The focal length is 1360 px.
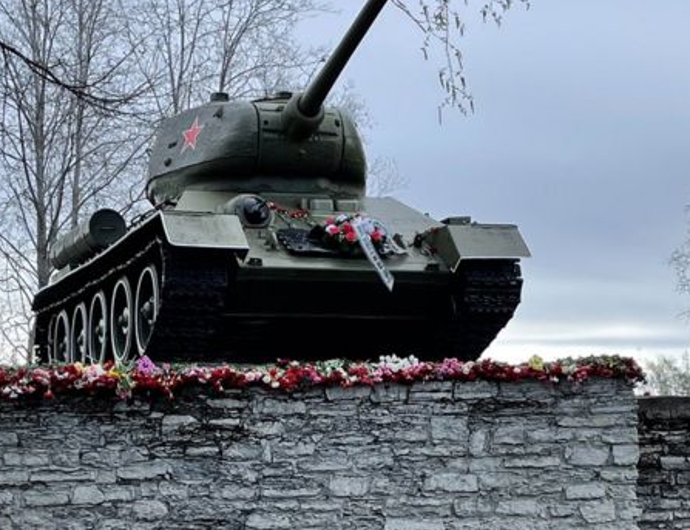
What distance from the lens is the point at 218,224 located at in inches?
434

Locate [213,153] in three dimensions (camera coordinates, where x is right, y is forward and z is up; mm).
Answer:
(-1236, 12740, 1047)

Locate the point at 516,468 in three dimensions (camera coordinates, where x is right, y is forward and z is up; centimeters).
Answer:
(119, 947, -142)

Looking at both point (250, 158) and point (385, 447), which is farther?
point (250, 158)

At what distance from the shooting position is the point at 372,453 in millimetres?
9158

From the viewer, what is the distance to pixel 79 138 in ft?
65.5

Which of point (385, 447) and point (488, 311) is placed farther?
point (488, 311)

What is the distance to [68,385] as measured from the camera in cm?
855

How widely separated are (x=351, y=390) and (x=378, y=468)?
56cm

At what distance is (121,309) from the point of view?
12.8 metres

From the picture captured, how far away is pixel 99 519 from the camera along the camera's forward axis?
8.54m

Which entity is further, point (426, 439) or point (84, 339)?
point (84, 339)

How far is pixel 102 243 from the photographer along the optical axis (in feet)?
42.6

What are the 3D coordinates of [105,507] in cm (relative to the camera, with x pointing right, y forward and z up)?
(-152, 857, -154)

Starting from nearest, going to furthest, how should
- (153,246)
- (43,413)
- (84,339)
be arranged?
(43,413) → (153,246) → (84,339)

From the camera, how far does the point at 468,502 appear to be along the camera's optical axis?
367 inches

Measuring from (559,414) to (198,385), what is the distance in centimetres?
260

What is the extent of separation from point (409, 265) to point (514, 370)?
8.22ft

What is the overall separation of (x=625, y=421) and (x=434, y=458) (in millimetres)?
1473

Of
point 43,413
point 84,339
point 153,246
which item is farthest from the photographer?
point 84,339

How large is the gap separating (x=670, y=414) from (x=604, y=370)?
995 millimetres

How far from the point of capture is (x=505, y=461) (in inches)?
372

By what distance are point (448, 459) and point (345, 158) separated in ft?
14.9
